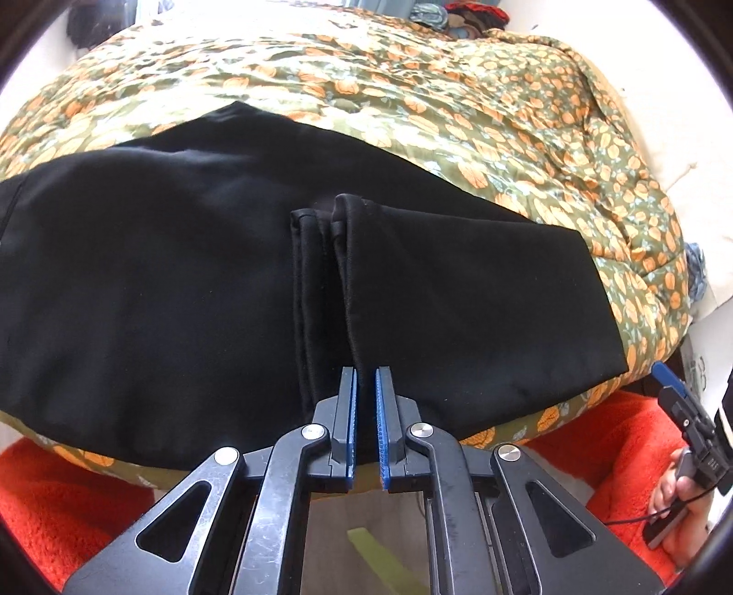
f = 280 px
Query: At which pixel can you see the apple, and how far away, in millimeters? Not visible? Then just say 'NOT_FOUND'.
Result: NOT_FOUND
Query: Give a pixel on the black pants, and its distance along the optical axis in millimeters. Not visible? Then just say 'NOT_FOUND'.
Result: (183, 275), 122 mm
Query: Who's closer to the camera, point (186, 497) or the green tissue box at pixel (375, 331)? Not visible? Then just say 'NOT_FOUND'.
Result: NOT_FOUND
